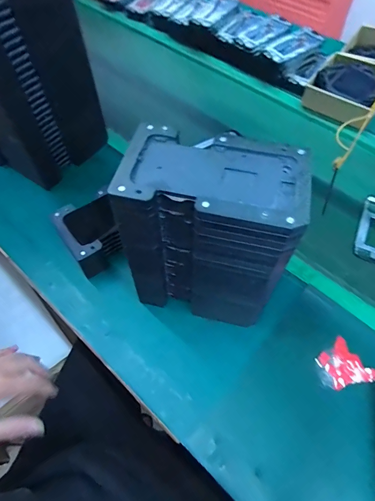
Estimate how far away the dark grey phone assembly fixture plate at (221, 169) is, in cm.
33.5
